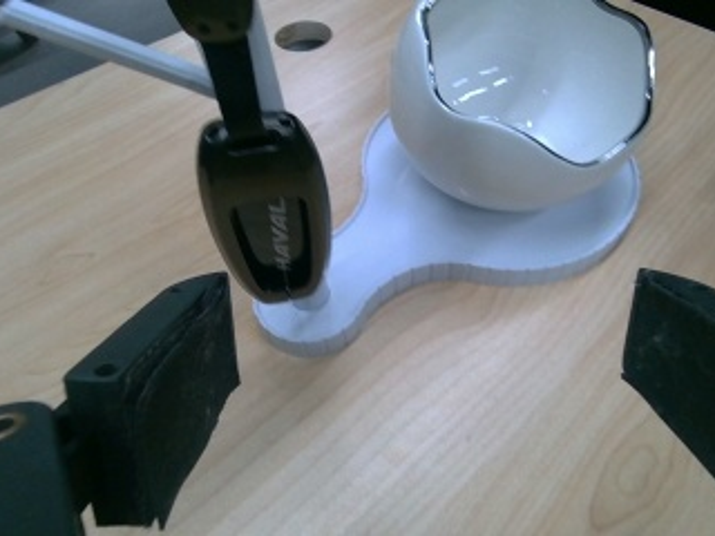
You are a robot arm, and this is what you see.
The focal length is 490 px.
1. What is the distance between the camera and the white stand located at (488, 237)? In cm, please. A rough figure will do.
approx. 26 centimeters
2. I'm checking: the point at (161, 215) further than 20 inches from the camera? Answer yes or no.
no
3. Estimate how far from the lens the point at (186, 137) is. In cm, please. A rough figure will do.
approx. 35 centimeters
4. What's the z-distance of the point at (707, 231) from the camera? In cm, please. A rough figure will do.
approx. 27 centimeters
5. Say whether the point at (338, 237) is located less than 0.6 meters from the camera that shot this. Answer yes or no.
yes
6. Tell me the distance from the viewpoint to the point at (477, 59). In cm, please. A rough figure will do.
approx. 28 centimeters
